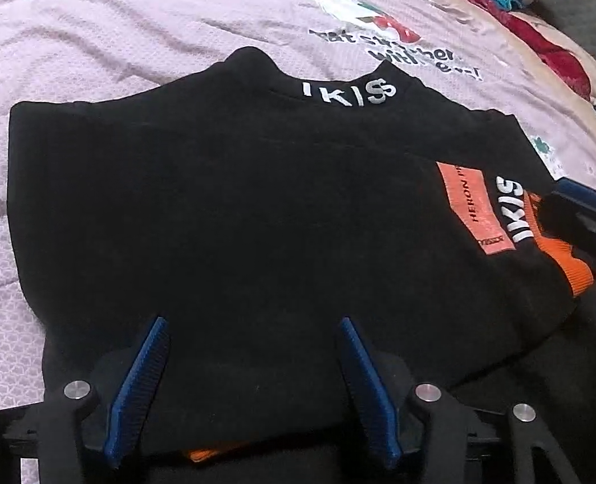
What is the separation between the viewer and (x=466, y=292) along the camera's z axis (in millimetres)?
159

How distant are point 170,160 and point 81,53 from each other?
140 millimetres

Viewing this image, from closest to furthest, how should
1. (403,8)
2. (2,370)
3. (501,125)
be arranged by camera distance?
(2,370) < (501,125) < (403,8)

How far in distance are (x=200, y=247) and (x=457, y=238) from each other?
0.441ft

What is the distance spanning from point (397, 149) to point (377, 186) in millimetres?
47

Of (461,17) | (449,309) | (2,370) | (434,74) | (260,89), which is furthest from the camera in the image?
(461,17)

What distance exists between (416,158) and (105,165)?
0.176m

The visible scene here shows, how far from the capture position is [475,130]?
263 millimetres

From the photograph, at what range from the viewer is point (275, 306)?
12.8cm

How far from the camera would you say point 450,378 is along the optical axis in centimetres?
13.7

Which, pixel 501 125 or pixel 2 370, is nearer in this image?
pixel 2 370

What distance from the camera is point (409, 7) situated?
47.9 centimetres

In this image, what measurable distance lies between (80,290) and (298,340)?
79 mm

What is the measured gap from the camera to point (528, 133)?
13.46 inches

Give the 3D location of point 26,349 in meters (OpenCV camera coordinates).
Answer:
(-0.099, 0.041, 0.097)

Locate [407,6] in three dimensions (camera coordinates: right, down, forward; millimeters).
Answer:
(199, -389, 474)

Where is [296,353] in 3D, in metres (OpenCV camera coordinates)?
(0.000, 0.039, 0.119)

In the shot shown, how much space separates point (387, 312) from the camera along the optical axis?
0.142m

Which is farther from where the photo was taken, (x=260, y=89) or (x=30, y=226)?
(x=260, y=89)

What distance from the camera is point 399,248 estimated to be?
0.533 ft

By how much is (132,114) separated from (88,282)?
0.321 feet

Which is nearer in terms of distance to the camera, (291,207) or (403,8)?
(291,207)

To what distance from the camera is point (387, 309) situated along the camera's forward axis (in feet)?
0.467
